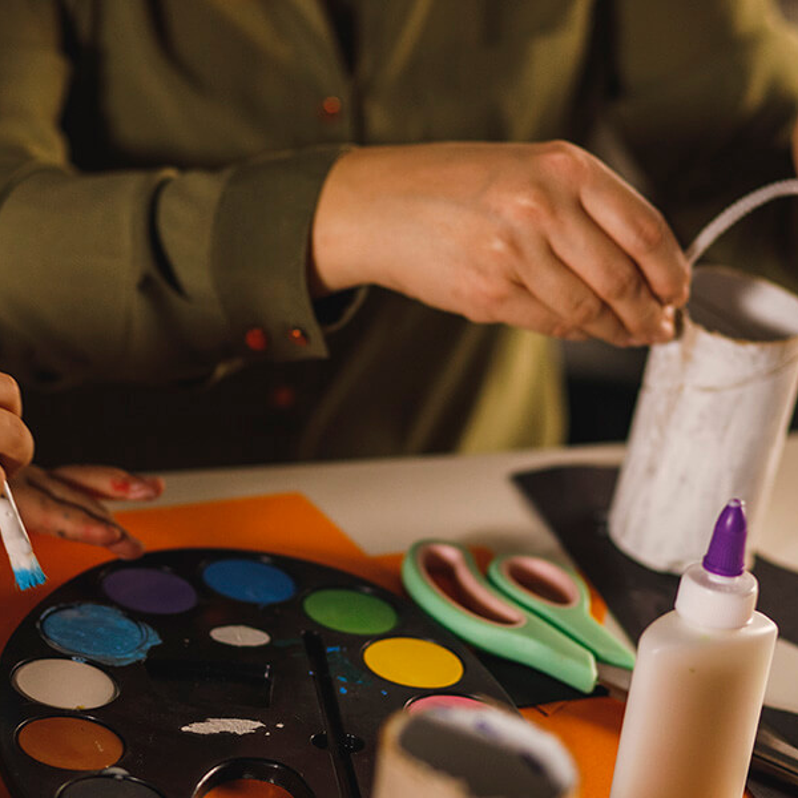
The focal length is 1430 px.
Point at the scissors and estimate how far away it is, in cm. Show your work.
Pixel: (516, 612)
Endpoints: (404, 557), (631, 666)
Size in pixels = sqrt((631 - 404)^2 + (666 - 557)^2) = 252 px
True size: about 8.3 cm
Distance = focal length * true size / size in pixels = 1430 * 8.3 / 252 = 47.1 cm
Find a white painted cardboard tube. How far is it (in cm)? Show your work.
Pixel: (709, 416)
Endpoints: (648, 565), (766, 282)
Size in pixels = sqrt((766 - 648)^2 + (565 - 282)^2) = 307 px
True size: about 11.0 cm
Distance = focal length * true size / size in pixels = 1430 * 11.0 / 307 = 51.2 cm
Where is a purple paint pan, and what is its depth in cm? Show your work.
Pixel: (150, 592)
Endpoints: (101, 583), (197, 599)
Size in pixels = sqrt((197 - 101)^2 + (599 - 583)^2) = 97 px
True size: about 3.1 cm
Distance = focal length * true size / size in pixels = 1430 * 3.1 / 97 = 45.7 cm
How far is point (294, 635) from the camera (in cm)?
43.9
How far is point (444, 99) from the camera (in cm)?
69.0
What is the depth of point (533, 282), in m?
0.472
